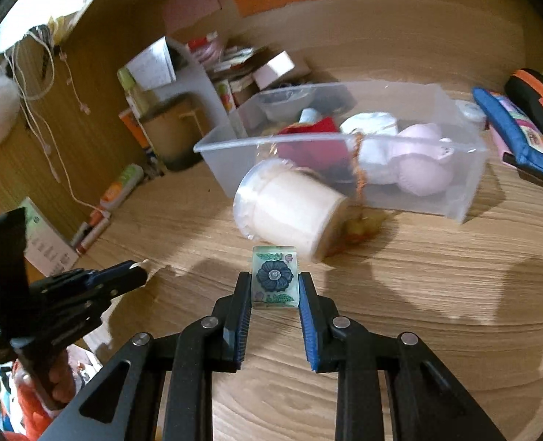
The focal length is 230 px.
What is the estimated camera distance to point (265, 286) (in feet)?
0.37

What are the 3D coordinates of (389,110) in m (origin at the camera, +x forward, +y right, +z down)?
(0.241, 0.153, -0.144)

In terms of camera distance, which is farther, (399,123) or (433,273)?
(399,123)

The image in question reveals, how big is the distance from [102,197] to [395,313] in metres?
0.47

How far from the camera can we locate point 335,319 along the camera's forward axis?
76 millimetres

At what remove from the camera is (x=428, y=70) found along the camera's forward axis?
0.24 meters

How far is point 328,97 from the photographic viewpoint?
0.26 m

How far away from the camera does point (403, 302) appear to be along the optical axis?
0.13 meters

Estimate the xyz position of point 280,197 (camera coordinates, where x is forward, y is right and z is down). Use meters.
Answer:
(0.146, 0.006, -0.015)

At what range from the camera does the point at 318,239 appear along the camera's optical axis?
13.4 cm

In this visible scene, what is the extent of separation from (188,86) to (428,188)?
0.36 m

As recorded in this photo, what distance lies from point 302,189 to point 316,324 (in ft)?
0.30

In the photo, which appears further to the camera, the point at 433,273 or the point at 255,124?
the point at 255,124

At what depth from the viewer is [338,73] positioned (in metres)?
0.32

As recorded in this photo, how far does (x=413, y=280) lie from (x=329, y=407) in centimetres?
10.2

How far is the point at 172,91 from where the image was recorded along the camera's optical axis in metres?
0.32

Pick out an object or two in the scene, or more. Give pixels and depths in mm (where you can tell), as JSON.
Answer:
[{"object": "white lidded tub", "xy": [288, 211], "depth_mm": 142}, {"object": "green glass tile", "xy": [274, 276]}]

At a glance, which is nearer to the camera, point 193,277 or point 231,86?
point 193,277
